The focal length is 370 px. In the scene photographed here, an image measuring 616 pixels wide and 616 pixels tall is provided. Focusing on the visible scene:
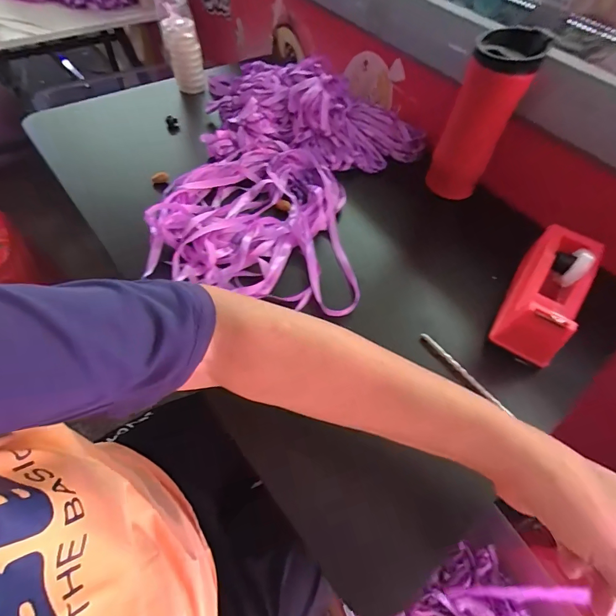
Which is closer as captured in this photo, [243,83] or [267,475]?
[267,475]

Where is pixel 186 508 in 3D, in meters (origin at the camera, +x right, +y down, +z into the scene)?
(-0.155, 0.255, 0.474)

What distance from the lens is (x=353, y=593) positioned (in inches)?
11.58

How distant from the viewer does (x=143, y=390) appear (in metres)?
0.238

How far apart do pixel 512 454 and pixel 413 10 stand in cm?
67.7

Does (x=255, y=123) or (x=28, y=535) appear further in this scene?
(x=255, y=123)

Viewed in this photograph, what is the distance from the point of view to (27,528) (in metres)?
0.208

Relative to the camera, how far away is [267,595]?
43.6 centimetres

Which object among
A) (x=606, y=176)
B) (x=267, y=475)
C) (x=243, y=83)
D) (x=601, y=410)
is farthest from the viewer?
(x=243, y=83)

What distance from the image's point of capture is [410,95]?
24.97 inches

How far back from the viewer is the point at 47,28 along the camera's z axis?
89.2cm

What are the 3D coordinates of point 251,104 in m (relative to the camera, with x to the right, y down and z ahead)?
(-0.083, -0.298, 0.544)

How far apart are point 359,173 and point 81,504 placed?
523 mm

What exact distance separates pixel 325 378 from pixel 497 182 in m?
0.458

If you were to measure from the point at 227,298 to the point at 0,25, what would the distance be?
1166 mm

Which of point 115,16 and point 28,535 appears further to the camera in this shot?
point 115,16

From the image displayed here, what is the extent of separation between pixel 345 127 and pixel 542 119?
275 mm

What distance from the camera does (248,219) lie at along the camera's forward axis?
469mm

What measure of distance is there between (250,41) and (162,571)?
1.141 meters

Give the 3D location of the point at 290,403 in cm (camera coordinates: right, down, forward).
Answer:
(-1.3, 7.0, 27.3)

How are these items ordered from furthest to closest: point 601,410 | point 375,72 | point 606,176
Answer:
point 375,72
point 601,410
point 606,176

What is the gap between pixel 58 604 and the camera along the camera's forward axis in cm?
21.6

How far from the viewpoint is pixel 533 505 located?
22.8cm
